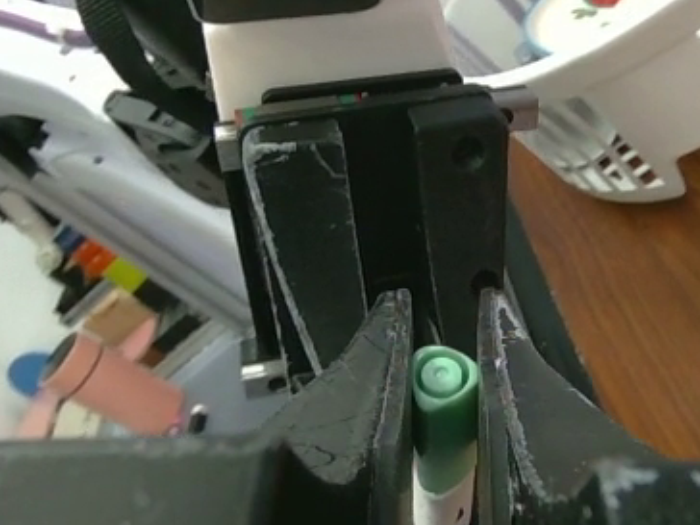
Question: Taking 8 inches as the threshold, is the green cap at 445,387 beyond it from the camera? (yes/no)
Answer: No

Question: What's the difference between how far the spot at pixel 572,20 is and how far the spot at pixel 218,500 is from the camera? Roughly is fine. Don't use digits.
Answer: Twenty inches

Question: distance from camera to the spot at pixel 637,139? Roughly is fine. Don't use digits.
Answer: Seventeen inches

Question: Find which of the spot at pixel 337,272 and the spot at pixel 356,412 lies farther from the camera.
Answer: The spot at pixel 337,272

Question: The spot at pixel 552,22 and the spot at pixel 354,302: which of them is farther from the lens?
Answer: The spot at pixel 552,22

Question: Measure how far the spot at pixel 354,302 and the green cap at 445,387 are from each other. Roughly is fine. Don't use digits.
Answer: Two inches

